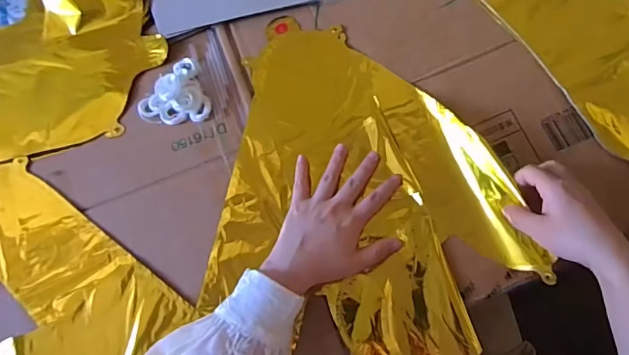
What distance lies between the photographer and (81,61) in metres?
0.612

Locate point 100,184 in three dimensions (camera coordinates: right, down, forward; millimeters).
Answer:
(-233, 8, 539)

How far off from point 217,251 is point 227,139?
0.415ft

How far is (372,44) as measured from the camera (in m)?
0.542

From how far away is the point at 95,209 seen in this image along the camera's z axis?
53.1cm

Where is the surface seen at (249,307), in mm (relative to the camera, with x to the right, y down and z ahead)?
(-55, 114, 407)

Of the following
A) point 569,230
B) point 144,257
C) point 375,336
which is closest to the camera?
point 569,230

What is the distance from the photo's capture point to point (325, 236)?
0.440 metres

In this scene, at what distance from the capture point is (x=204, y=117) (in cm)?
54.3

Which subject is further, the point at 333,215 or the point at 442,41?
the point at 442,41

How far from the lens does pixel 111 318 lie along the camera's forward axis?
1.606 ft

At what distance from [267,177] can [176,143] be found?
0.114 m

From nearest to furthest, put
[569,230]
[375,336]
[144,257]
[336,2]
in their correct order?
[569,230] → [375,336] → [144,257] → [336,2]

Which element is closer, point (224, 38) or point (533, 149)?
point (533, 149)

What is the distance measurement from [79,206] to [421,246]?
1.219 ft

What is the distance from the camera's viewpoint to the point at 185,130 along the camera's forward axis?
1.774 feet

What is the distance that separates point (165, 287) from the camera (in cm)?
49.2

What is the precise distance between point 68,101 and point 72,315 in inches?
9.83

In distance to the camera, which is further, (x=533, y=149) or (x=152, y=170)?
(x=152, y=170)

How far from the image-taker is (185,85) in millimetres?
546

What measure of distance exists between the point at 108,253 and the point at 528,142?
0.467m

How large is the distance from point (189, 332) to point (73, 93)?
34.0 cm

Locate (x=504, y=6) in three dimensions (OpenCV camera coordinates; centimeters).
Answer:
(23.2, -20.8, 53.1)
